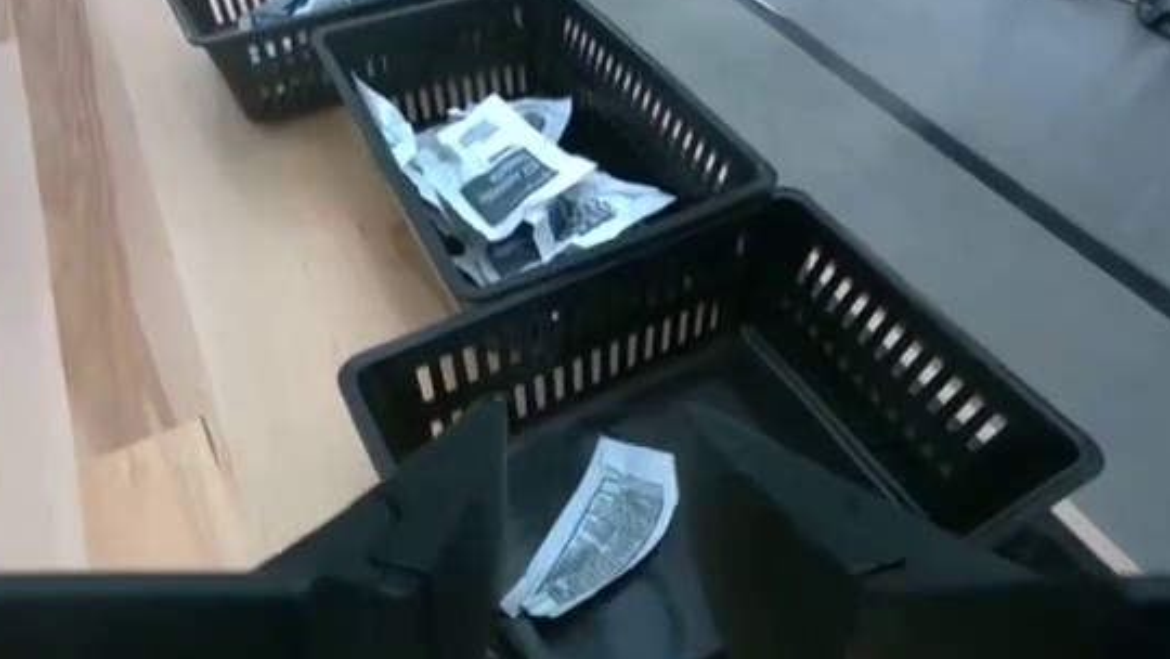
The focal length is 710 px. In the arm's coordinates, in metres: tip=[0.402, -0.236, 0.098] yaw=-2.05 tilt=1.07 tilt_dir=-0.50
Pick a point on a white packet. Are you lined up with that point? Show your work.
White packet: pixel (607, 530)
Going straight down, the gripper lands at: (554, 633)
Offset right in the image: about 0.014 m
Offset up in the image: about 0.024 m
Image right, in the arm's axes = (cos(yaw), sin(yaw)) = (cos(-2.05), sin(-2.05)) = (-0.461, -0.887)
Image up, in the arm's axes = (-sin(yaw), cos(yaw)) = (0.887, -0.461)
Move = offset right * image right + offset up * image up = 0.014 * (-0.461, -0.887) + 0.024 * (0.887, -0.461) = (0.015, -0.023) m
Target = tip + move = (0.402, -0.236) + (0.015, -0.023) = (0.417, -0.259) m
Length of the move = sqrt(0.015^2 + (-0.023)^2) = 0.027 m
Lined up (within 0.02 m)? 0.027 >= 0.02, so no
